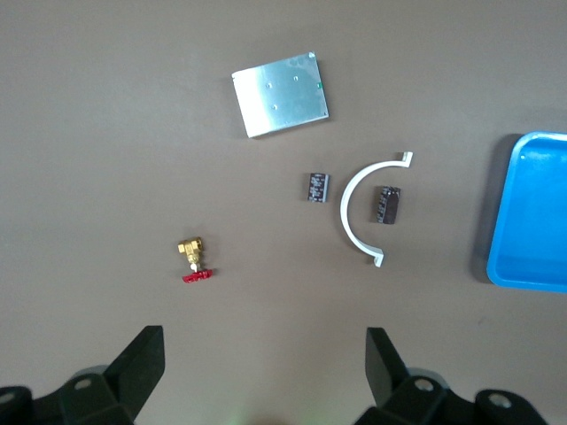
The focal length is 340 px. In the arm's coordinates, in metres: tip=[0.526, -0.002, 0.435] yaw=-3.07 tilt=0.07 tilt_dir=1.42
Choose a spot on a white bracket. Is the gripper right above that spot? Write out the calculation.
White bracket: pixel (373, 251)
Going straight down, the gripper lands at: (284, 213)
Offset right in the picture: about 0.151 m
Offset up in the picture: about -0.064 m
Picture right, in the arm's axes = (cos(yaw), sin(yaw)) = (cos(-3.07), sin(-3.07)) = (-0.997, -0.072)
Picture up, in the arm's axes = (-sin(yaw), cos(yaw)) = (0.072, -0.997)
Move = offset right * picture right + offset up * picture up = 0.151 * (-0.997, -0.072) + (-0.064) * (0.072, -0.997) = (-0.155, 0.053) m
Target = tip + move = (0.526, -0.002) + (-0.155, 0.053) = (0.371, 0.051) m
Length of the move = sqrt((-0.155)^2 + 0.053^2) = 0.164 m
Lined up (within 0.02 m)? 0.164 >= 0.02, so no
